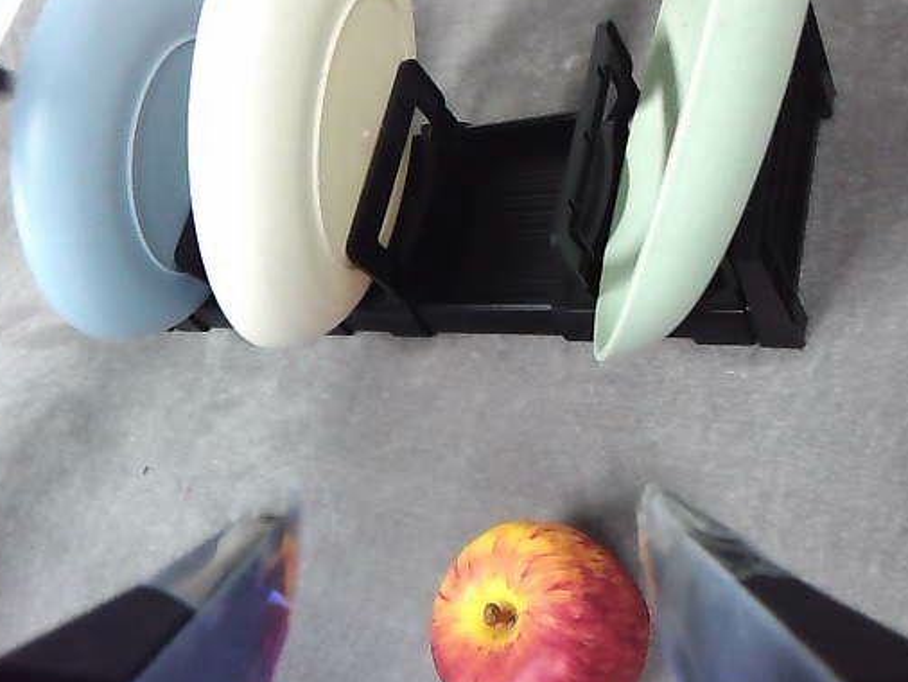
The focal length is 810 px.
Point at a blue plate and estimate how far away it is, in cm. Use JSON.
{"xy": [99, 185], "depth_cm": 35.0}
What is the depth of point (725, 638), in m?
0.100
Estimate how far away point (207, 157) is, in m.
0.265
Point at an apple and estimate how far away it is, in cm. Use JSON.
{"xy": [542, 625], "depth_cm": 25.7}
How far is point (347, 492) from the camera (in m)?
0.399
